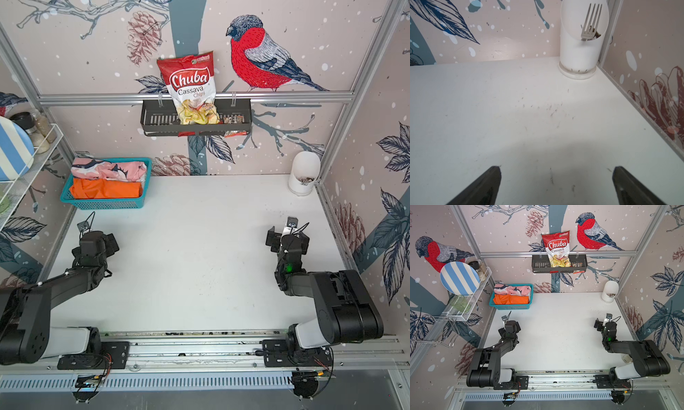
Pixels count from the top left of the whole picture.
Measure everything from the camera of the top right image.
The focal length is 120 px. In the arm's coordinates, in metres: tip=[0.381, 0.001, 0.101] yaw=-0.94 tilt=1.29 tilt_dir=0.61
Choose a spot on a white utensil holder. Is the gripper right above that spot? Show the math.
White utensil holder: pixel (578, 51)
Going straight down, the gripper lands at: (551, 199)
Error right in the image ≈ 0.055 m
Error up in the image ≈ 0.264 m
Image right, in the arm's axes = (cos(yaw), sin(yaw)) = (cos(-0.94), sin(-0.94)) = (0.590, -0.808)
Image up, in the arm's axes = (-sin(yaw), cos(yaw)) = (0.808, 0.590)
Move = error right × image right + error up × image up = 0.055 × (0.590, -0.808) + 0.264 × (0.808, 0.590) = (0.246, 0.111) m
Goal = tip + move = (0.381, 0.001) + (0.246, 0.111) = (0.627, 0.112) m
Length of the move = √(0.246² + 0.111²) = 0.270 m
Lined up (within 0.02 m)? 0.270 ≥ 0.02, so no
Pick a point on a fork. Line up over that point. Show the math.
Fork: pixel (590, 20)
Going straight down, the gripper lands at: (551, 199)
Error right in the image ≈ 0.076 m
Error up in the image ≈ 0.295 m
Image right, in the arm's axes = (cos(yaw), sin(yaw)) = (cos(-0.94), sin(-0.94)) = (0.590, -0.808)
Image up, in the arm's axes = (-sin(yaw), cos(yaw)) = (0.808, 0.590)
Move = error right × image right + error up × image up = 0.076 × (0.590, -0.808) + 0.295 × (0.808, 0.590) = (0.283, 0.113) m
Goal = tip + move = (0.381, 0.001) + (0.283, 0.113) = (0.664, 0.114) m
Length of the move = √(0.283² + 0.113²) = 0.305 m
Already lined up (within 0.02 m)? 0.305 ≥ 0.02, so no
